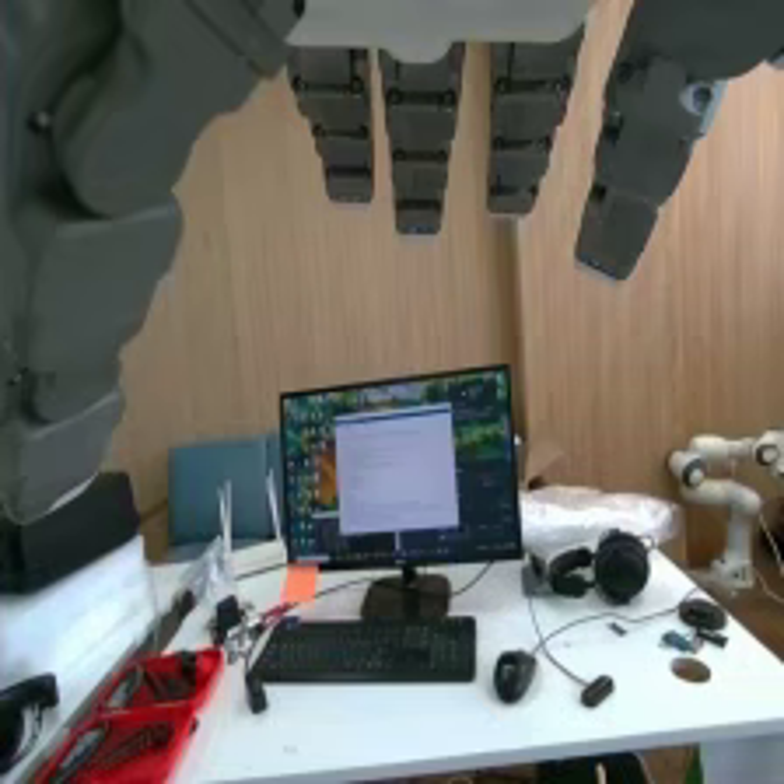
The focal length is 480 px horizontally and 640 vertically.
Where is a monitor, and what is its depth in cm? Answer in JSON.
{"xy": [407, 474], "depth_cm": 109.8}
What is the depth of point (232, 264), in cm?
265.5
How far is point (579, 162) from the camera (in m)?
2.46
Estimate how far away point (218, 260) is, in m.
2.65
